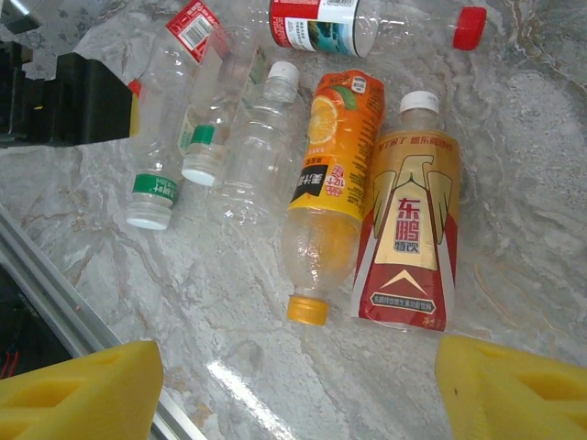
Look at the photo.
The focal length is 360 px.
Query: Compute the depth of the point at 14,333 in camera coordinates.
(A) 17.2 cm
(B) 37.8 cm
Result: (B) 37.8 cm
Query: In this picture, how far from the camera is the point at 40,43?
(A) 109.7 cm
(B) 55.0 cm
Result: (B) 55.0 cm
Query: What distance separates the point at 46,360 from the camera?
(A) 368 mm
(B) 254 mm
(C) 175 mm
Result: (A) 368 mm
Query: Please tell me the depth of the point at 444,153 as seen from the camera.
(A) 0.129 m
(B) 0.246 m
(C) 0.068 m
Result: (B) 0.246 m
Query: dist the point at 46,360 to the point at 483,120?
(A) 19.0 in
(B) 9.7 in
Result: (A) 19.0 in
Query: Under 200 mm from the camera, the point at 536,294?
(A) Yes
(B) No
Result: (B) No
